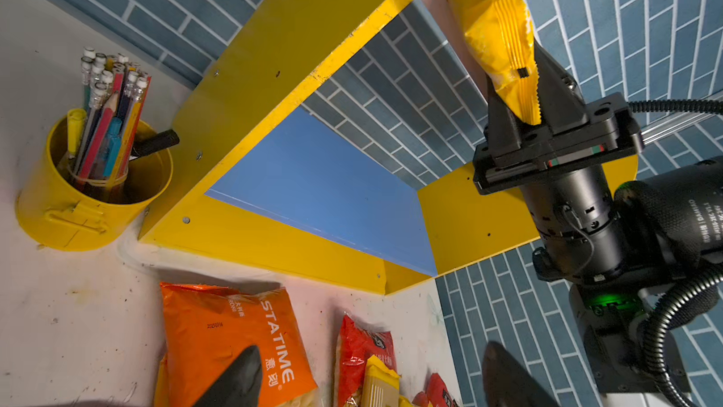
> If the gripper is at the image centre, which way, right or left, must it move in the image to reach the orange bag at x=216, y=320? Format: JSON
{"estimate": "left"}
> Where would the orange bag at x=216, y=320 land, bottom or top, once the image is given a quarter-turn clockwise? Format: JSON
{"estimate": "top"}
